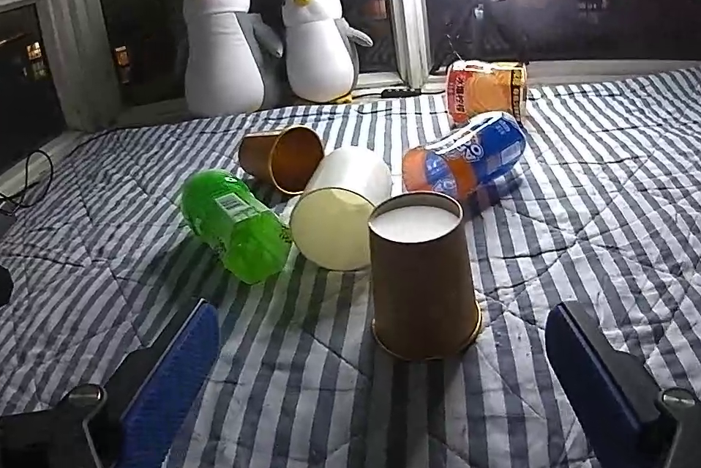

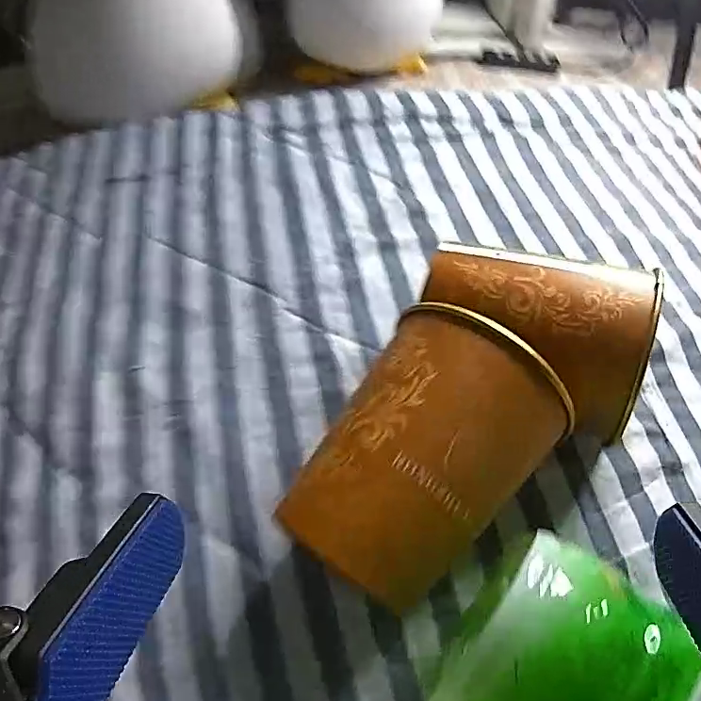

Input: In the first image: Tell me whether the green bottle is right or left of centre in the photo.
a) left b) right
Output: a
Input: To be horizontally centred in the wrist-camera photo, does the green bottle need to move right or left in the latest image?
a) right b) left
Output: b
